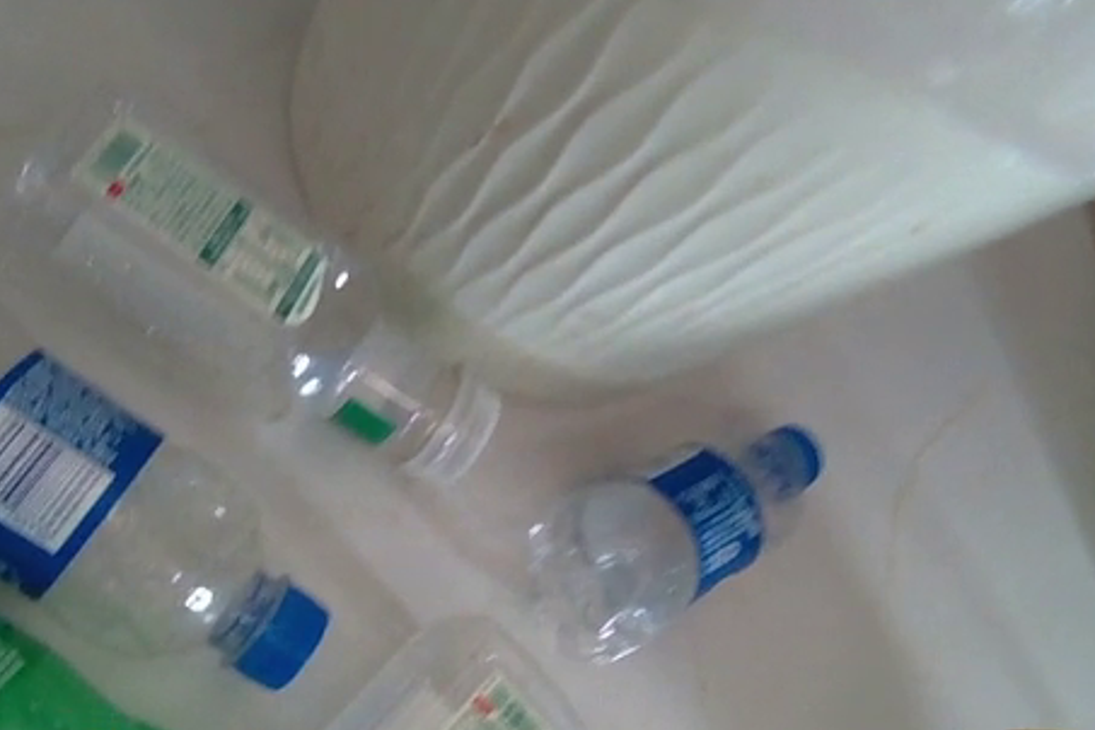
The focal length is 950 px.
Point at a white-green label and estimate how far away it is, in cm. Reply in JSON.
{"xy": [153, 180], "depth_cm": 27.2}
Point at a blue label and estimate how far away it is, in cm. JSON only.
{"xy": [44, 455], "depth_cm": 24.0}
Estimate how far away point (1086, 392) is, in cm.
61.9
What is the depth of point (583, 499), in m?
0.34
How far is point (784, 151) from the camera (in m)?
0.22
